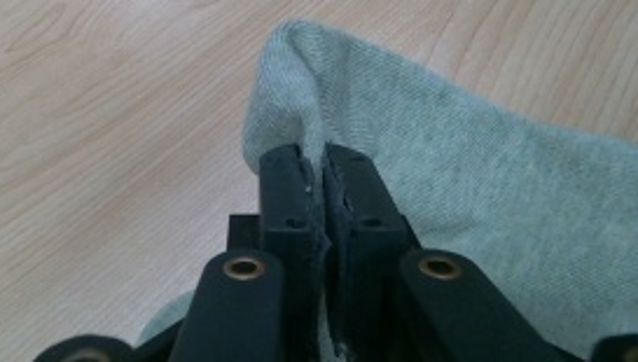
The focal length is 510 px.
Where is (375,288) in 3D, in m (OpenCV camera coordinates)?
(0.008, 0.016, 0.080)

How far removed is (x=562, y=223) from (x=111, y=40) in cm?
19.7

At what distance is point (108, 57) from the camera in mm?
220

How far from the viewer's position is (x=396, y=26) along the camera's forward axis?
23.9 centimetres

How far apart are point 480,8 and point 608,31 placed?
0.058m

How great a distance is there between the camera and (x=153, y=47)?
0.224 m

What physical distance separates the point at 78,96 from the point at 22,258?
0.240ft

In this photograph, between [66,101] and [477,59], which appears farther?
[477,59]

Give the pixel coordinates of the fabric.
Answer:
(463,169)

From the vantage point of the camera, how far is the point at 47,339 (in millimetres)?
169

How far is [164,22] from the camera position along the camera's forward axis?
0.757 feet

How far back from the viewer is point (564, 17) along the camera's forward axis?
250mm

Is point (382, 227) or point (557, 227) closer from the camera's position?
point (382, 227)

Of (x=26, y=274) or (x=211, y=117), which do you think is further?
(x=211, y=117)

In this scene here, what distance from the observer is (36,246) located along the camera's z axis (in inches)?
7.14

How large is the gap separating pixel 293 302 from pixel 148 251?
4.77 inches

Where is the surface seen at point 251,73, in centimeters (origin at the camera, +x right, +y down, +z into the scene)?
(-3.0, -4.8, 22.2)

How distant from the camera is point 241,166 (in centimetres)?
20.3
